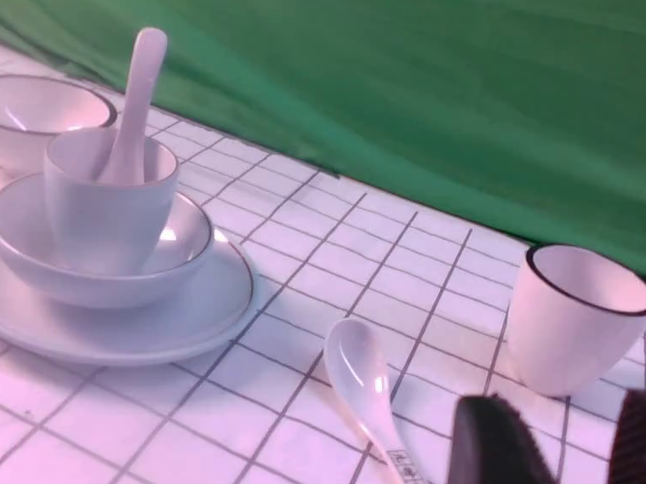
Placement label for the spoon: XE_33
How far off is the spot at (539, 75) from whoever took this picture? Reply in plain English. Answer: Looks like 63.2 cm.
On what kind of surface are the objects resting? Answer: The objects rest on a white surface marked with a grid of dark lines.
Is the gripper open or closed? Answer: Open
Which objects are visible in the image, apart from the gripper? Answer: Cups, bowls, a plate, spoons and a green cloth
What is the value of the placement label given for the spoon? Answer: XE_33
